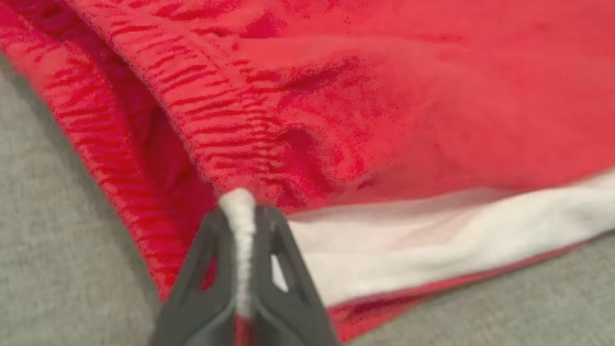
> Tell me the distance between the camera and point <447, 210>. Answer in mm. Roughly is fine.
148 mm
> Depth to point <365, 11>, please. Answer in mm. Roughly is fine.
186 mm
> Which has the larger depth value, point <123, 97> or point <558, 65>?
point <558, 65>
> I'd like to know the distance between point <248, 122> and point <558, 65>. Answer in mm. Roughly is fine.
130 mm
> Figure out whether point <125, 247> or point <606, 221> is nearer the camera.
point <125, 247>
